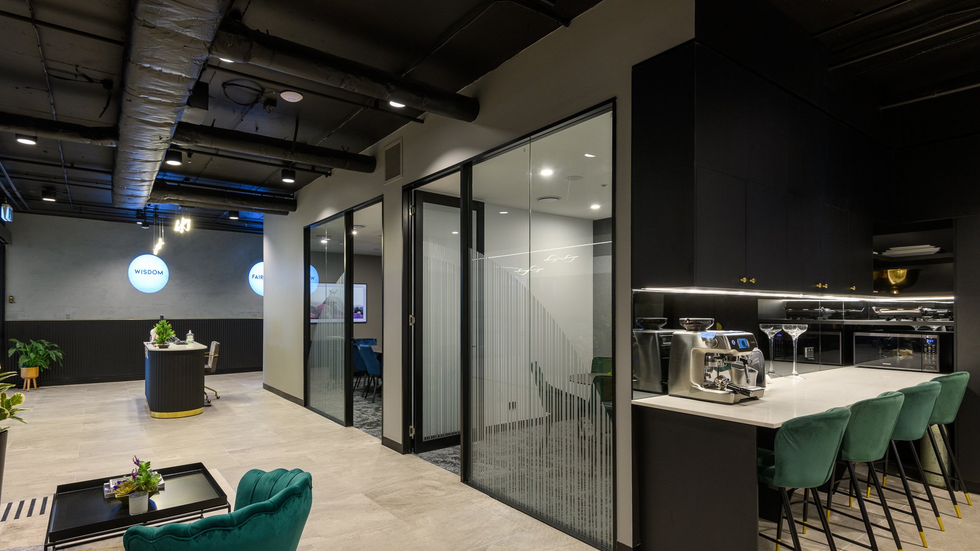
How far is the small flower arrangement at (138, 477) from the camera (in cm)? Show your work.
Endpoints: (117, 483), (163, 483)
Physical size ≈ 24.7 cm
Size in the image = 163 - 117 = 46 px
Focal length ≈ 510 px
Depth = focal length · physical size / size in the image = 510 · 24.7 / 46 = 273.8 cm
